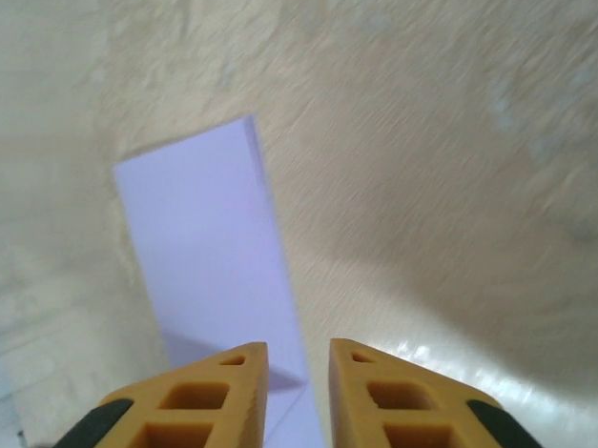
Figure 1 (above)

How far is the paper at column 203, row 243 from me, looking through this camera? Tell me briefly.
Looks like 15.9 centimeters.
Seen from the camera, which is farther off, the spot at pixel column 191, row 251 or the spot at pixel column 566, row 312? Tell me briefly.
Looks like the spot at pixel column 191, row 251.
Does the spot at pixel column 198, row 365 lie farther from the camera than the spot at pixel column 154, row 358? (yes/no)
No
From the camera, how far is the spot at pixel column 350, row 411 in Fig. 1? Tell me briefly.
6.3 centimeters, roughly.
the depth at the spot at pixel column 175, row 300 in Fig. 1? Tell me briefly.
It's 18.5 centimeters away.
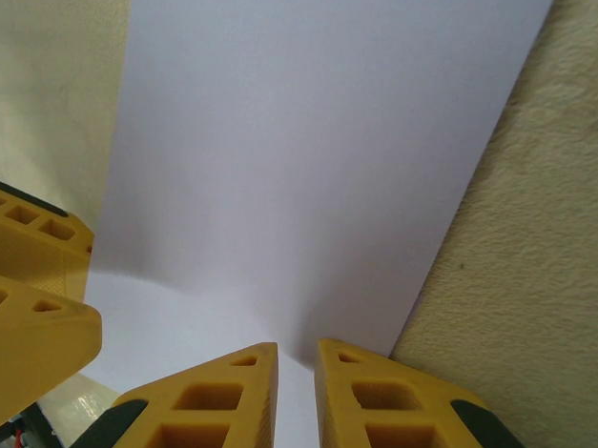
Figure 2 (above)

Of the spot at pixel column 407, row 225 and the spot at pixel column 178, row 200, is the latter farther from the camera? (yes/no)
Yes
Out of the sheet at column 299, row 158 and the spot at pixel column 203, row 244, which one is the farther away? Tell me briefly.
I'd go with the spot at pixel column 203, row 244.
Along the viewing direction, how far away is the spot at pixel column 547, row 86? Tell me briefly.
I'd say 5.2 centimeters.
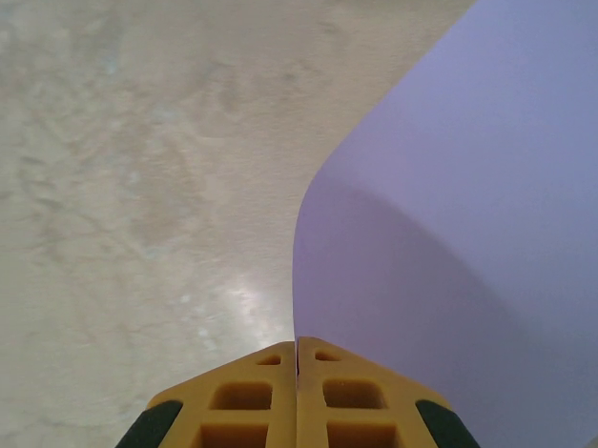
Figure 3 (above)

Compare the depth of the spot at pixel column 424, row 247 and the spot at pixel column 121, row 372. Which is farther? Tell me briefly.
I think the spot at pixel column 121, row 372.
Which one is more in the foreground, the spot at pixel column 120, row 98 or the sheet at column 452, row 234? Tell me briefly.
The sheet at column 452, row 234 is nearer.
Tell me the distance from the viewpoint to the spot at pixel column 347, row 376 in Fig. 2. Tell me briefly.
That's 7.2 centimeters.
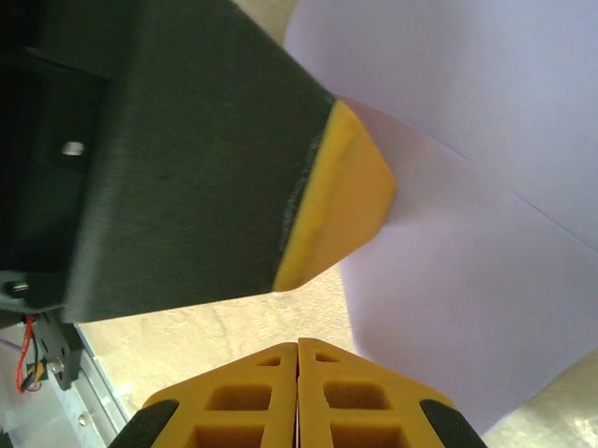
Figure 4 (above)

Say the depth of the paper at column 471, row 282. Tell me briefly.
That's 8.8 centimeters.
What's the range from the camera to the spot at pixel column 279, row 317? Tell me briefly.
Depth: 13.4 centimeters.
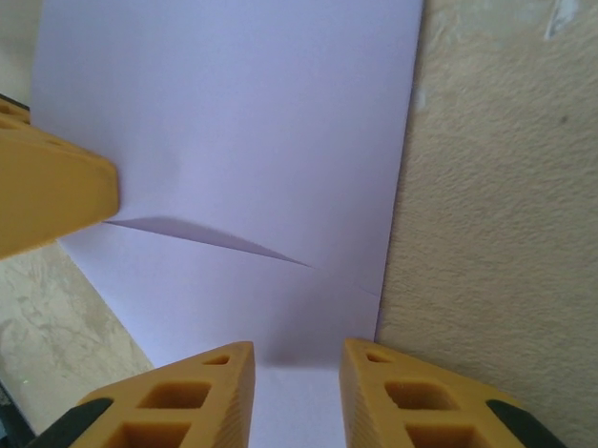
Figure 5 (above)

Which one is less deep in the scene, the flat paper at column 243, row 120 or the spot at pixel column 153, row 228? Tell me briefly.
Looks like the flat paper at column 243, row 120.
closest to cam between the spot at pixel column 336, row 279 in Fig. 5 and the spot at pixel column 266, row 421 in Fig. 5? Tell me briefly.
The spot at pixel column 336, row 279 in Fig. 5 is the nearer one.
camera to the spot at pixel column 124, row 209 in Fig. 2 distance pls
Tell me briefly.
About 12.6 centimeters from the camera.
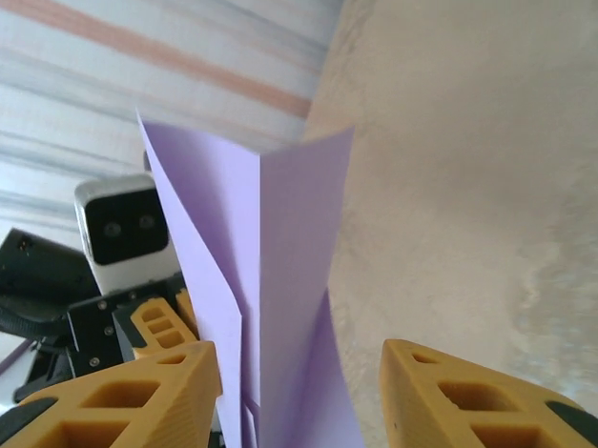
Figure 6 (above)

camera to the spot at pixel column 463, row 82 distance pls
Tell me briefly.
It's 35.3 centimeters away.
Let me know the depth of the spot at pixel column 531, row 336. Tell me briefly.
25.2 centimeters or so.
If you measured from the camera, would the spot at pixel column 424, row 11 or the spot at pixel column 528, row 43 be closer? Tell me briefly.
The nearer one is the spot at pixel column 528, row 43.
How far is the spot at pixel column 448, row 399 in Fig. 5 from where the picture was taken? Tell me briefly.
It's about 6.7 centimeters away.
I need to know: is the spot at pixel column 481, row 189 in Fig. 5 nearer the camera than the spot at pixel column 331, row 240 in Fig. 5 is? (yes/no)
Yes
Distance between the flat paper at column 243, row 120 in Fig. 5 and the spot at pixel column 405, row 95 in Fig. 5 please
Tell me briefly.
It's about 4.1 centimeters.
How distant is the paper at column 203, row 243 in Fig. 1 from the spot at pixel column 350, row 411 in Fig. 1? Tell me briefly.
11.0 centimeters or so.
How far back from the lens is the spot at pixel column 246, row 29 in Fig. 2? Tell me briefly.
Estimated at 8.2 centimeters.
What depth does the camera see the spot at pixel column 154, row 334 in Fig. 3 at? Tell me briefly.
16.1 centimeters or so.
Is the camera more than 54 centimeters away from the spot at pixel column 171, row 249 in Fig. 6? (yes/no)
No
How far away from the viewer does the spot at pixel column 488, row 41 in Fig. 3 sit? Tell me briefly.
Somewhere near 11.6 centimeters.
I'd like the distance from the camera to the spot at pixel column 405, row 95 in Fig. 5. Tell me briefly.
Roughly 7.1 centimeters.
